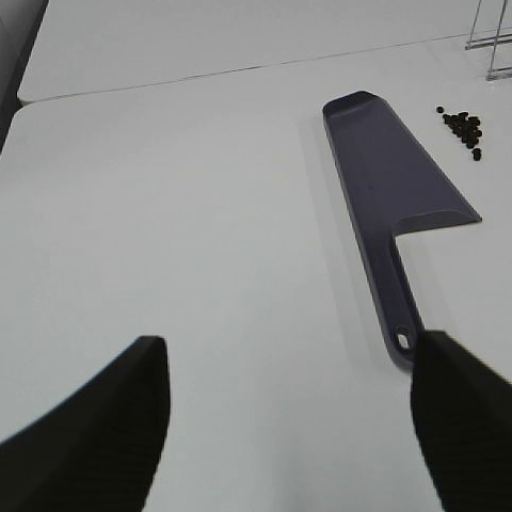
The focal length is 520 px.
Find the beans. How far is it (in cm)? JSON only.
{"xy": [464, 128], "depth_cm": 53.1}
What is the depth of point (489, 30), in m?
0.648
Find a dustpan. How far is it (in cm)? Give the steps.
Location: (390, 192)
Endpoints: (356, 238), (470, 207)
Span in pixels = sqrt((470 - 356)^2 + (238 - 207)^2) = 118 px
Actual span: about 10.6 cm
Depth = focal length * actual span / span in pixels = 520 * 10.6 / 118 = 46.7 cm
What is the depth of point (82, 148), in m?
0.561
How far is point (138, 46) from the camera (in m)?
0.686
